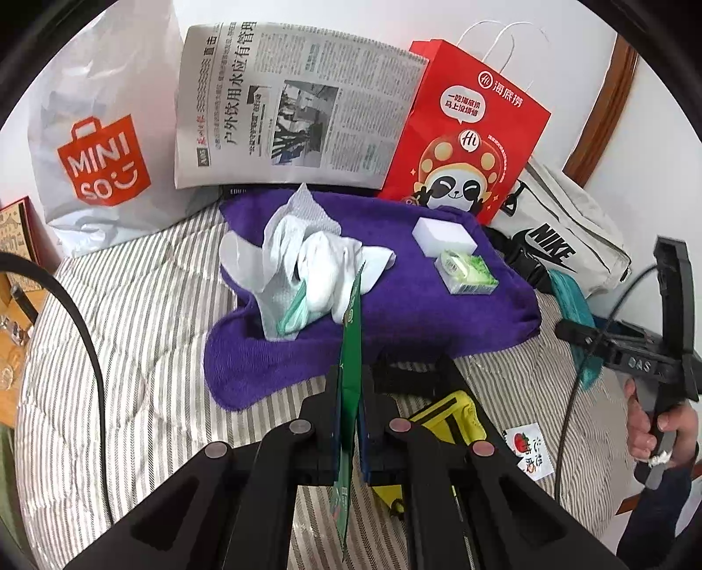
Between the green tissue pack at x=467, y=272 and the thin green packet at x=351, y=342, the nearer to the camera turns out to be the thin green packet.
The camera's distance to the purple towel at x=395, y=325 comes out to 255 millimeters.
In this image, the depth of the striped bedcover at x=145, y=333 is roughly 184 millimeters.
The distance from the camera to the small strawberry card at x=529, y=445 is 200 millimeters.
distance from the striped bedcover at x=145, y=333 to the green tissue pack at x=467, y=272 is roughly 345 millimeters
